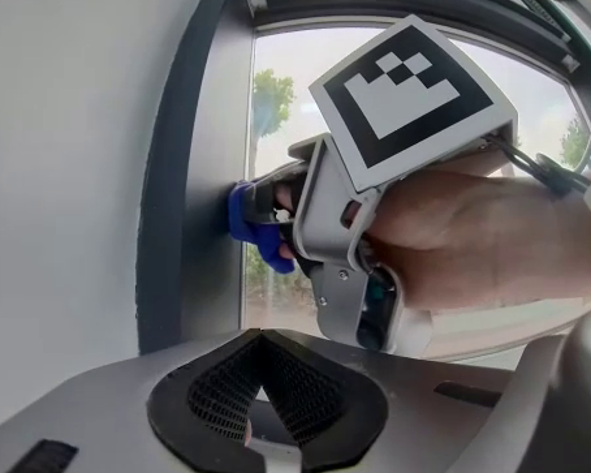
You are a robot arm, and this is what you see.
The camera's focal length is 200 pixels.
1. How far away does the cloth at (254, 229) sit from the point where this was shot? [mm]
Around 185 mm
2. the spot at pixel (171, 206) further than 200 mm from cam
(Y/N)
N
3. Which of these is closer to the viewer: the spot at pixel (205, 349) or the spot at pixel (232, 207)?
The spot at pixel (205, 349)
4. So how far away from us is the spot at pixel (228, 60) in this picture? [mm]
Around 177 mm
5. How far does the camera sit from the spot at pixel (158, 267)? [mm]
Around 123 mm
